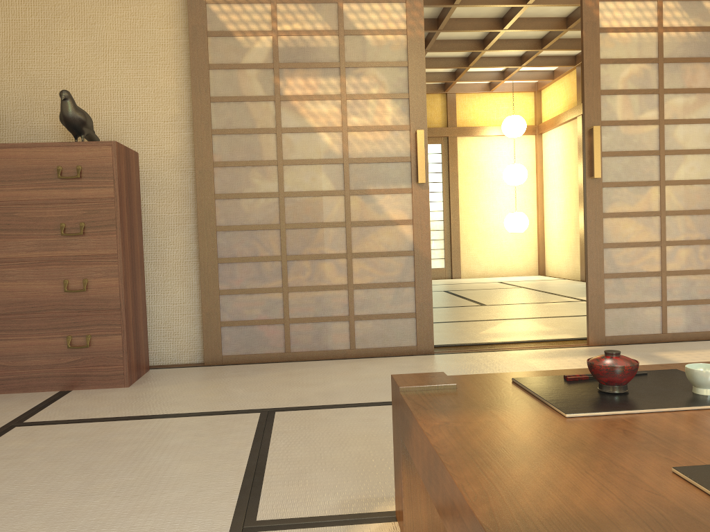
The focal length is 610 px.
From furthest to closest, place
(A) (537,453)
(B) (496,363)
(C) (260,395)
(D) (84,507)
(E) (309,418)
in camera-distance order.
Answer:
(B) (496,363) > (C) (260,395) > (E) (309,418) > (D) (84,507) > (A) (537,453)

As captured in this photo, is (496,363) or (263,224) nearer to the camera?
(496,363)

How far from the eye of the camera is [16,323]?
2.93 m

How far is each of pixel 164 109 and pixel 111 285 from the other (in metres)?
1.14

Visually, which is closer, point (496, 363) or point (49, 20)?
point (496, 363)

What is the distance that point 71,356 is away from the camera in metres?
2.96

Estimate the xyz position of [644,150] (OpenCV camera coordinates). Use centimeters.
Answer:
(171, -68, 364)

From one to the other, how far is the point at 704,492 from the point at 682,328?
3.30m

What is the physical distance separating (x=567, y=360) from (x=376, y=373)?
1.02 m

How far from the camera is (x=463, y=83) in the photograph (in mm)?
9525

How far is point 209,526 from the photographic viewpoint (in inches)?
58.5

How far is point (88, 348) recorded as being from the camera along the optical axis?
117 inches

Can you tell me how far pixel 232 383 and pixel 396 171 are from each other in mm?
1496

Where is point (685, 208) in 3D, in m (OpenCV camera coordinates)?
(1.98, -0.34, 3.68)

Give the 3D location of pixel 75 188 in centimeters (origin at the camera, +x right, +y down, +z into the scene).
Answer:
(-133, -37, 293)

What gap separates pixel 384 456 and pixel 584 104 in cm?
260

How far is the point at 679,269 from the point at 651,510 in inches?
133

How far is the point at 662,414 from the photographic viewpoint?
1.12 metres

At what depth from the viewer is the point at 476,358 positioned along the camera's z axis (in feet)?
11.1

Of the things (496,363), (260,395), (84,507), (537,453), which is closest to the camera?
(537,453)

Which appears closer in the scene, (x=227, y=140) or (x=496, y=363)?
(x=496, y=363)

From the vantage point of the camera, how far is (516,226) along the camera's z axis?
29.7 ft

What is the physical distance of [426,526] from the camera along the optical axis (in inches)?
54.2
